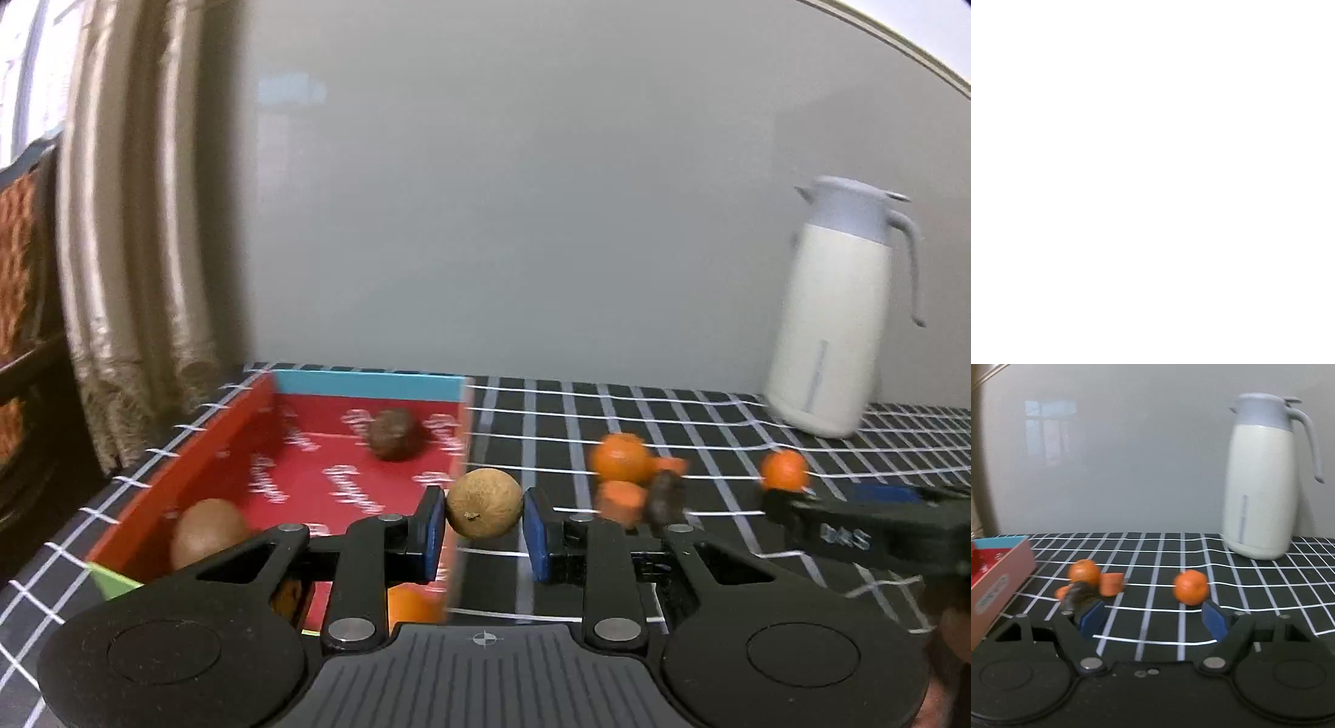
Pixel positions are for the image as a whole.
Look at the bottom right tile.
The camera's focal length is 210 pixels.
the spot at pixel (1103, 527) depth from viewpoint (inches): 18.6
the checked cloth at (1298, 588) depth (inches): 9.2
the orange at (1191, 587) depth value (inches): 8.4
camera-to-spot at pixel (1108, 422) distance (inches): 14.6
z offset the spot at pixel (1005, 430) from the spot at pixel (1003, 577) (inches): 6.7
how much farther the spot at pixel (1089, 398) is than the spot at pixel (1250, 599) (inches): 4.8
